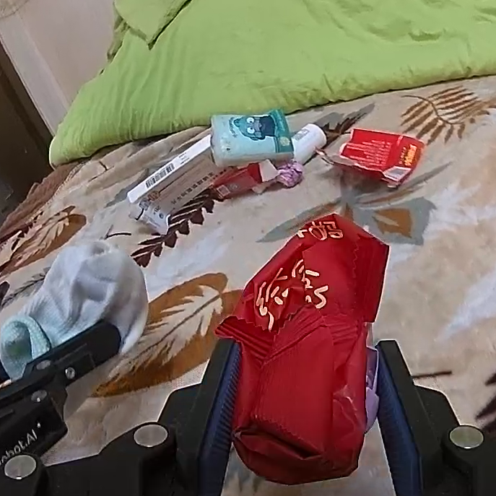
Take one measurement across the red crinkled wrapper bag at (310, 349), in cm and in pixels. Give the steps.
Physical span: about 3.6 cm
Endpoints: (235, 341), (370, 356)
Span in pixels = sqrt((370 - 235)^2 + (356 - 341)^2) = 136 px
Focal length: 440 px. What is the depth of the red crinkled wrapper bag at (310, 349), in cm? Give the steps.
Distance = focal length * physical span / span in pixels = 440 * 3.6 / 136 = 11.6 cm
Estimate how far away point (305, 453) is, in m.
0.092
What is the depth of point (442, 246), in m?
0.296
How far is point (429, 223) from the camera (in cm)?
31.9
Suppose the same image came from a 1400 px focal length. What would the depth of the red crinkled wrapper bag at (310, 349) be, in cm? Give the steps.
Distance = focal length * physical span / span in pixels = 1400 * 3.6 / 136 = 37.1 cm
